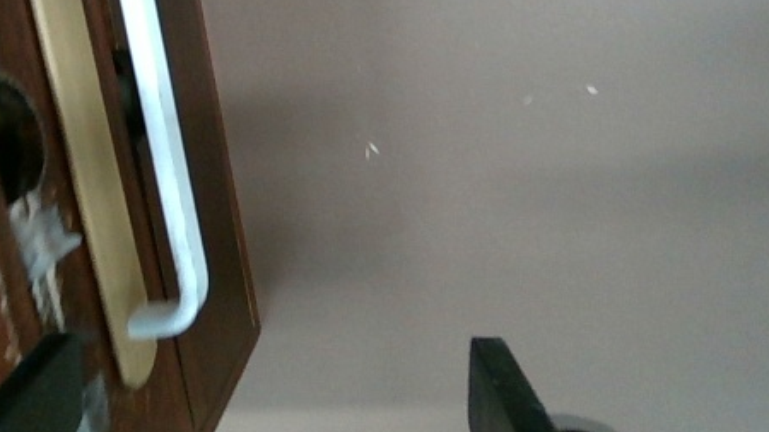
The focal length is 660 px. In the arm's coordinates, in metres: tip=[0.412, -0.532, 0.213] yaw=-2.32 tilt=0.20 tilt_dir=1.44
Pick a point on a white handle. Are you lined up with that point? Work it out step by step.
White handle: pixel (161, 320)
Where the gripper would land: (363, 153)
Gap right in the picture ≈ -0.057 m
Gap up in the picture ≈ -0.023 m
Picture right, in the arm's axes = (cos(yaw), sin(yaw)) = (cos(-2.32), sin(-2.32)) = (-0.681, -0.732)
Picture up, in the arm's axes = (-sin(yaw), cos(yaw)) = (0.732, -0.681)
Move = gap right × picture right + gap up × picture up = -0.057 × (-0.681, -0.732) + (-0.023) × (0.732, -0.681) = (0.022, 0.057) m
Goal = tip + move = (0.412, -0.532) + (0.022, 0.057) = (0.434, -0.475) m
Distance to move = √(0.022² + 0.057²) = 0.061 m
Lined up (within 0.02 m)? 0.061 ≥ 0.02, so no
